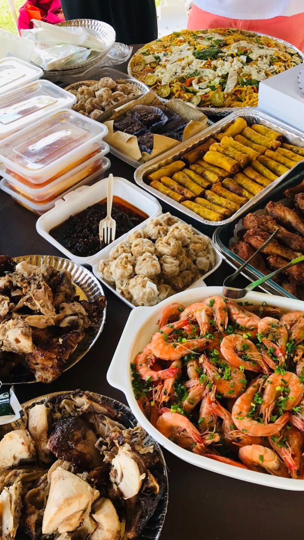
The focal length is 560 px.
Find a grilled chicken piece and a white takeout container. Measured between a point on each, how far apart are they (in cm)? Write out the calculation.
Grilled chicken piece: at (271, 246), depth ≈ 86.8 cm
White takeout container: at (142, 227), depth ≈ 91.3 cm
Gap in the image plane ≈ 20.3 cm
Depth gap = 91.3 − 86.8 = 4.5 cm
Total distance = √(gap in the image plane² + depth gap²) = √(20.3² + 4.5²) = 20.8 cm
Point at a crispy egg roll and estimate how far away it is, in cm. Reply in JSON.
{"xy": [202, 211], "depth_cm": 96.7}
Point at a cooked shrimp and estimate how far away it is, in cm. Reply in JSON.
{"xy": [173, 346], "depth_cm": 70.2}
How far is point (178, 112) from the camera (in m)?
1.18
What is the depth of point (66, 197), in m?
0.98
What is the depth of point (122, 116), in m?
1.17
